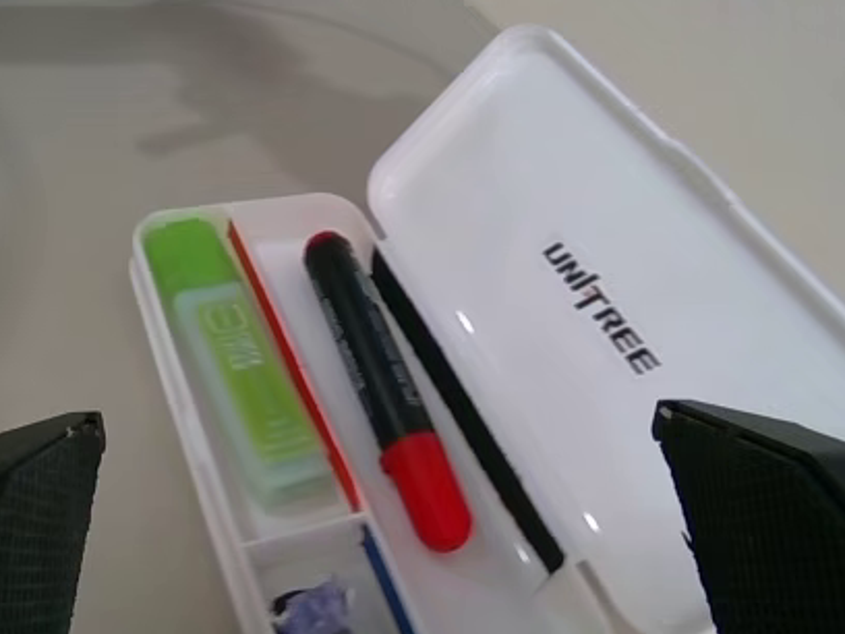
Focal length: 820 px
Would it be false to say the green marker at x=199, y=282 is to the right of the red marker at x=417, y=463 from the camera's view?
yes
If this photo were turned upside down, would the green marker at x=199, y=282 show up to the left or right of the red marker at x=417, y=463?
right
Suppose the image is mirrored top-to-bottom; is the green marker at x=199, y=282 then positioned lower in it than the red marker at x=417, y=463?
yes
